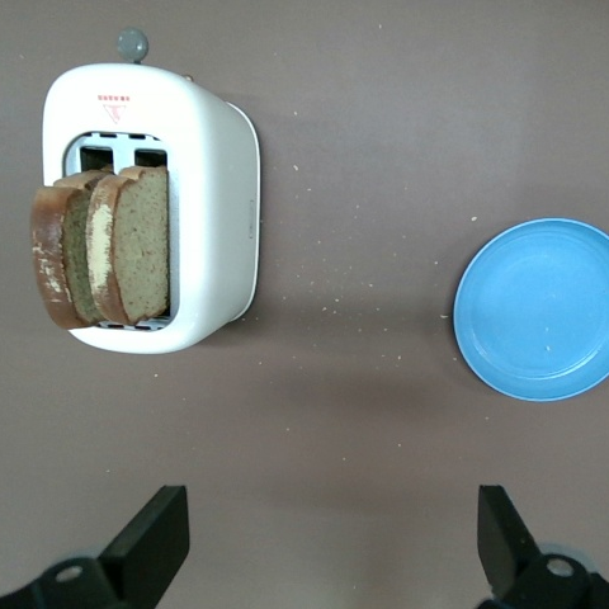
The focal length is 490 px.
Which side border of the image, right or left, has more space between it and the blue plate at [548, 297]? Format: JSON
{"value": "left"}
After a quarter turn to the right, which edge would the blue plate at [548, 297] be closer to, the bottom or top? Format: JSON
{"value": "bottom"}
